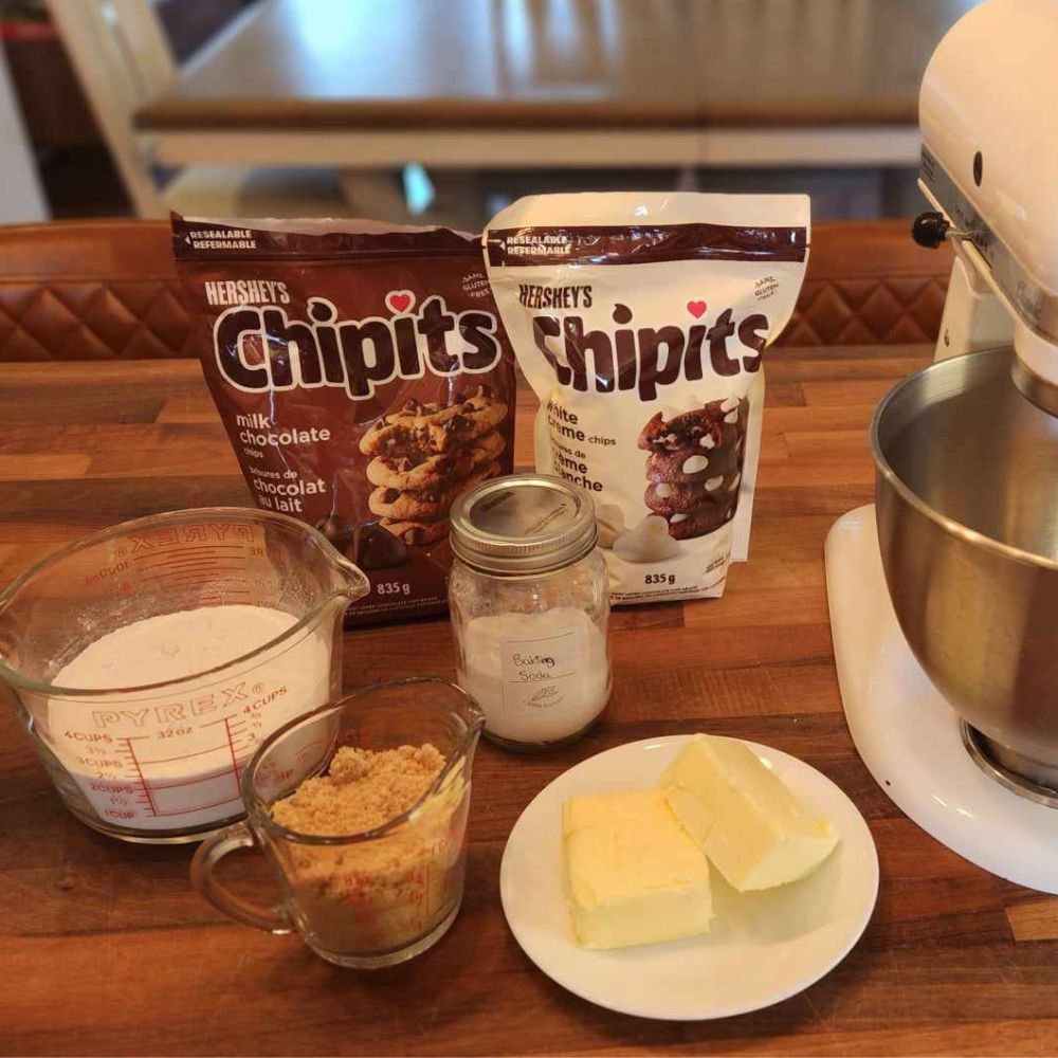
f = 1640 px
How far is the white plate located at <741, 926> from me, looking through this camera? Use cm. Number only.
72.5
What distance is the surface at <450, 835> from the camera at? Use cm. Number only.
71.5
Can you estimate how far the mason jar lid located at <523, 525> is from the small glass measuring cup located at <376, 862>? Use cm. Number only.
18.8
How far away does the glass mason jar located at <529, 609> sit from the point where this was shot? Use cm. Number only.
80.6
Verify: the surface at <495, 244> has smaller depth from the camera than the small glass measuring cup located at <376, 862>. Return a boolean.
false
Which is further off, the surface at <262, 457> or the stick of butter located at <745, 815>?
surface at <262, 457>
